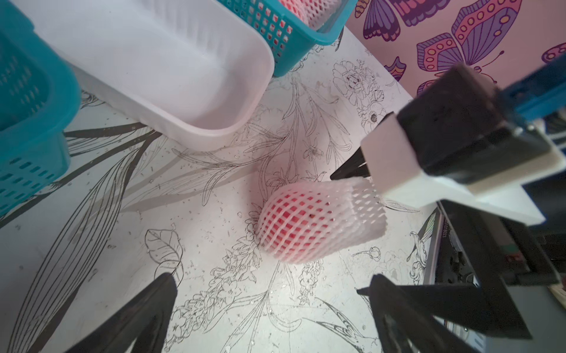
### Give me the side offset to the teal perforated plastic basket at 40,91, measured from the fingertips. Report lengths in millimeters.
Just about 145 mm to the left.

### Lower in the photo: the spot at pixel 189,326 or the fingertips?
In the photo, the spot at pixel 189,326 appears lower than the fingertips.

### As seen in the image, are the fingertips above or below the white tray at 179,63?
The fingertips appear below the white tray at 179,63 in the image.

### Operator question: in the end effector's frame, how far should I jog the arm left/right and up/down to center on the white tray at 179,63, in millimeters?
In gripper coordinates, pointing the fingers straight at the white tray at 179,63 calls for a shift of 126 mm to the left and 92 mm up.

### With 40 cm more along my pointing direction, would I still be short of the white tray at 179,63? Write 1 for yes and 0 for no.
0

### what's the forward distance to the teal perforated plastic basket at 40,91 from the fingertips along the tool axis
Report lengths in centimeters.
Roughly 7 cm.

